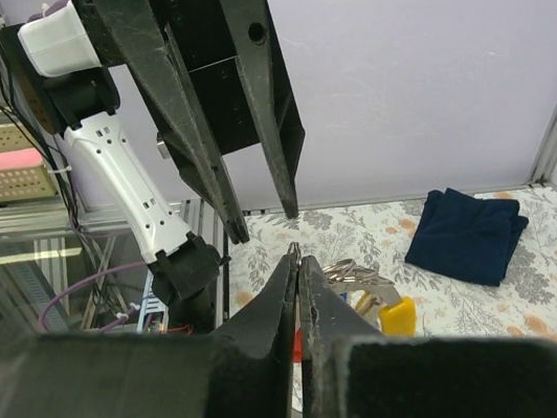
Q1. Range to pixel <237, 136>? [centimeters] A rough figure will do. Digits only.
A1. 21

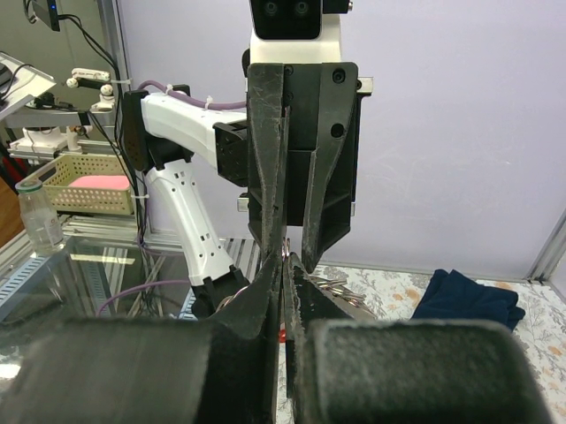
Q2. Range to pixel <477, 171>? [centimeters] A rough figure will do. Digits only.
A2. 77

